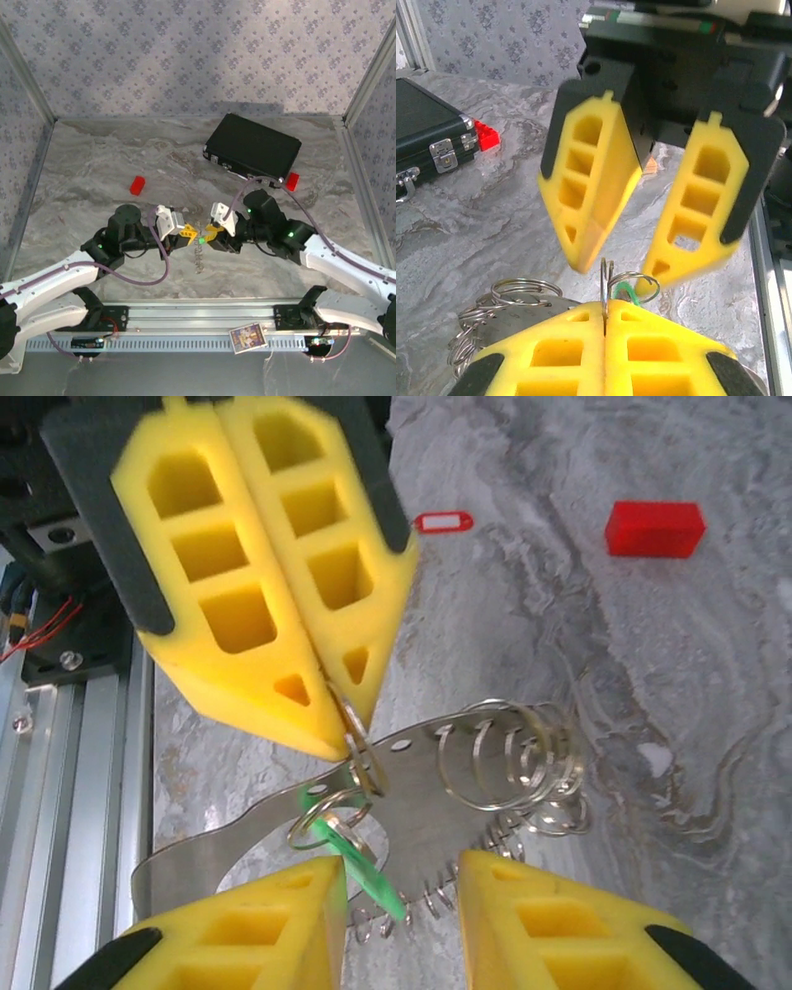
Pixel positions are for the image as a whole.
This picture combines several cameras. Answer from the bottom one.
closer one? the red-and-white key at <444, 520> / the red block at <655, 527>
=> red block
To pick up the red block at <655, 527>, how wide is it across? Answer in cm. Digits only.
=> 4.0
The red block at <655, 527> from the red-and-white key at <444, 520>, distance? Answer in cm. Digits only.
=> 16.0
